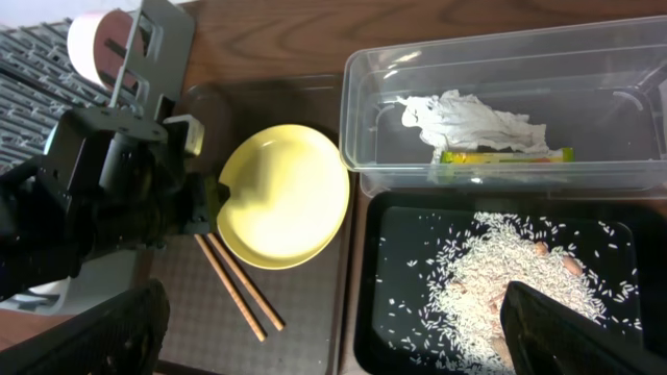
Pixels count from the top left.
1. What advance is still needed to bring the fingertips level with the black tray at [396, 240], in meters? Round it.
0.26 meters
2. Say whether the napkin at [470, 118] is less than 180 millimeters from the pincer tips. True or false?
false
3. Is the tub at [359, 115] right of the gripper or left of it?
right
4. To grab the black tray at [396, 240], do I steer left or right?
right
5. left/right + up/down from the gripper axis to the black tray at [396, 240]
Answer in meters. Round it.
0.07 meters right, then 0.15 meters down
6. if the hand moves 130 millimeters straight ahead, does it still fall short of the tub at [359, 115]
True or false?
true
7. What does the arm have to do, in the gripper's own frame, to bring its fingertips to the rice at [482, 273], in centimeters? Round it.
16 centimeters right, then 16 centimeters down, then 21 centimeters forward
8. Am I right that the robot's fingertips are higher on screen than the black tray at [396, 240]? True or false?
false
